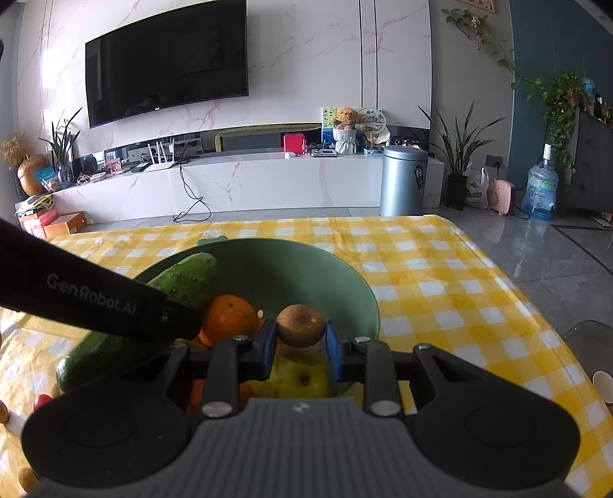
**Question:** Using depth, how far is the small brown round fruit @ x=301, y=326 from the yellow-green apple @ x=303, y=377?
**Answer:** ~42 mm

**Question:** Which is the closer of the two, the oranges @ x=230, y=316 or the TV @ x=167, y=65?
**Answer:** The oranges

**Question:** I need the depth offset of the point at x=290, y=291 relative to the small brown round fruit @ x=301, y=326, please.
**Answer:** ~138 mm

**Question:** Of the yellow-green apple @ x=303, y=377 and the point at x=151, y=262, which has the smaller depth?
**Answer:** The yellow-green apple @ x=303, y=377

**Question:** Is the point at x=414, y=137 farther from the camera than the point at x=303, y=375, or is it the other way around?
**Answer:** The point at x=414, y=137

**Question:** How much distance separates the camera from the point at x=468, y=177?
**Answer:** ~1699 mm

